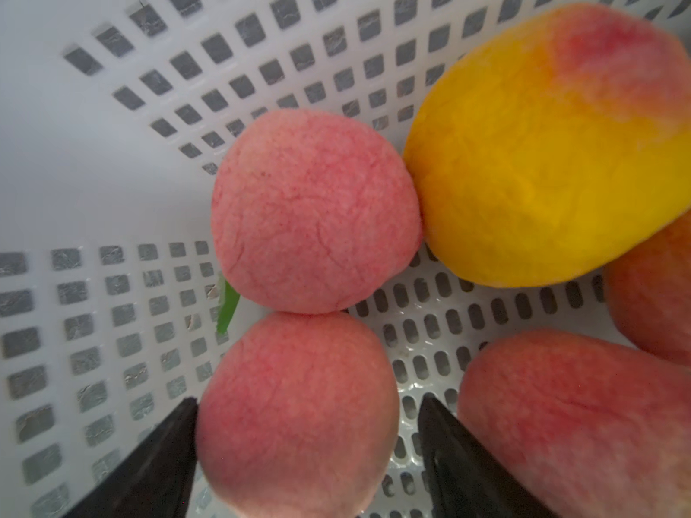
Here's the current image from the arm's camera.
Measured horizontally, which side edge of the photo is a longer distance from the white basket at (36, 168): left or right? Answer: Right.
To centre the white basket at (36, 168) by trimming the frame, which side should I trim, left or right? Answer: Right.
